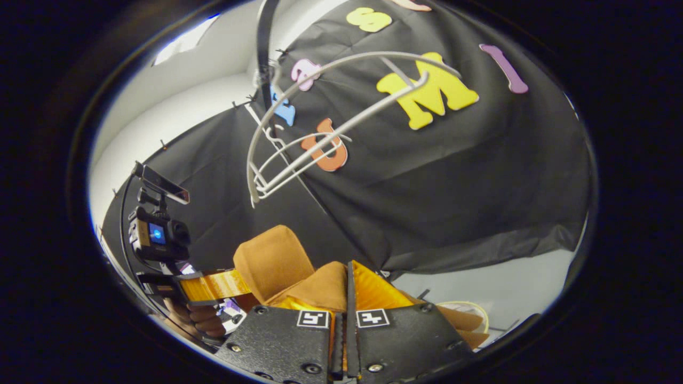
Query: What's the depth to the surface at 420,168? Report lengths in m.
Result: Its depth is about 0.690 meters.
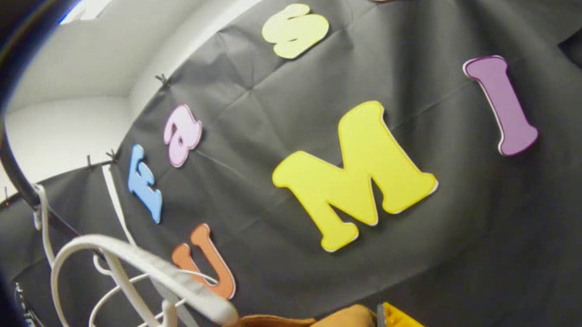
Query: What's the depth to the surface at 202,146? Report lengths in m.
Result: Its depth is about 0.852 meters.
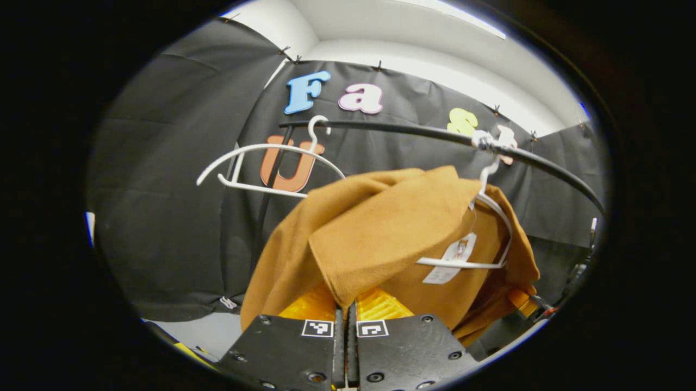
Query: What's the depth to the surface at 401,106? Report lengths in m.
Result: Its depth is about 0.753 meters.
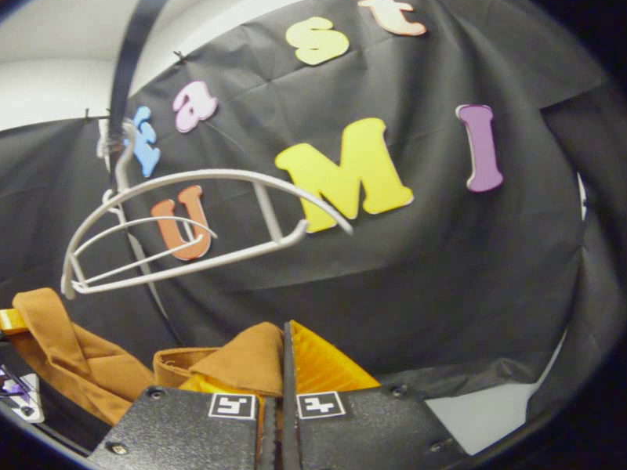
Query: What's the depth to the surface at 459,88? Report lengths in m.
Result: Its depth is about 0.545 meters.
